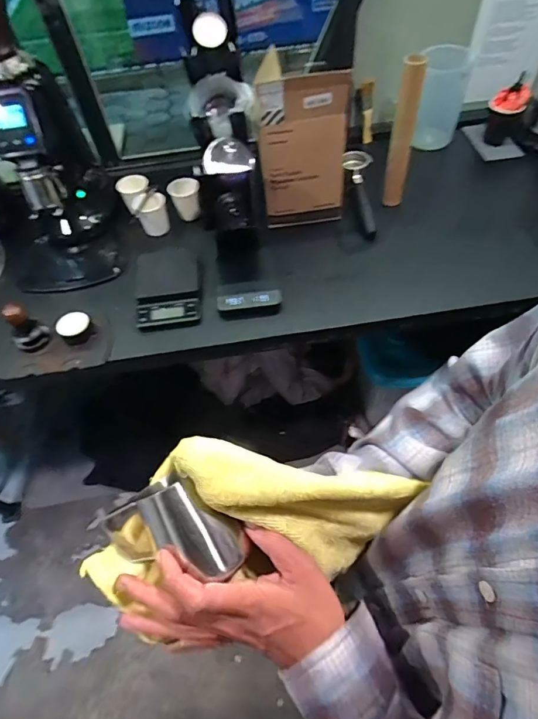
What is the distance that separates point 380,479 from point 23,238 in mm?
1019

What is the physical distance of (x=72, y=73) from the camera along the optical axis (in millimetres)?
962

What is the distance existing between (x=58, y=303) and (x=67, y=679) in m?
1.184

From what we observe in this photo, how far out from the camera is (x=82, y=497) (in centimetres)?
162.4

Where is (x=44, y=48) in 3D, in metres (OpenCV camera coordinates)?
(-0.471, -0.652, 0.892)

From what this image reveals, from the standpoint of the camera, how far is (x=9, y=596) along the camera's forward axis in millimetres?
1474

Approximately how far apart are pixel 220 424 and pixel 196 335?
87.2 centimetres

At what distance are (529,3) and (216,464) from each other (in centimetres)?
137.3

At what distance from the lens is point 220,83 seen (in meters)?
0.826

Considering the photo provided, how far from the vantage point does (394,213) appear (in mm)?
1051

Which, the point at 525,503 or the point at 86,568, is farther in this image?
the point at 86,568

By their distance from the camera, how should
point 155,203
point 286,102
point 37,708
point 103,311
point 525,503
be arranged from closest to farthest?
point 525,503 → point 286,102 → point 103,311 → point 155,203 → point 37,708

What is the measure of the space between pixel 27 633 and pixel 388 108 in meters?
2.004

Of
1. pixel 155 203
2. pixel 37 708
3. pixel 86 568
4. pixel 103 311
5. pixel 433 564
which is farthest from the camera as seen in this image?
pixel 37 708

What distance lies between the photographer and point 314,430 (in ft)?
5.429

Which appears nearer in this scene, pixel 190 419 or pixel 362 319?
pixel 362 319

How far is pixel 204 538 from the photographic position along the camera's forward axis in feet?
1.158

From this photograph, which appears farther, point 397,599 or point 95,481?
point 95,481

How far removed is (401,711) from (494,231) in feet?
3.535

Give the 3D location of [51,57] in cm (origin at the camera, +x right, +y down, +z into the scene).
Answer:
(-47.0, -65.0, 91.7)

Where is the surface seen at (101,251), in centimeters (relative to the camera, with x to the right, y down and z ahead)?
(-42.2, -27.4, 108.0)

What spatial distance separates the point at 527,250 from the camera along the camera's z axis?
3.448ft

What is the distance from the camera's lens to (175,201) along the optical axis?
996 mm
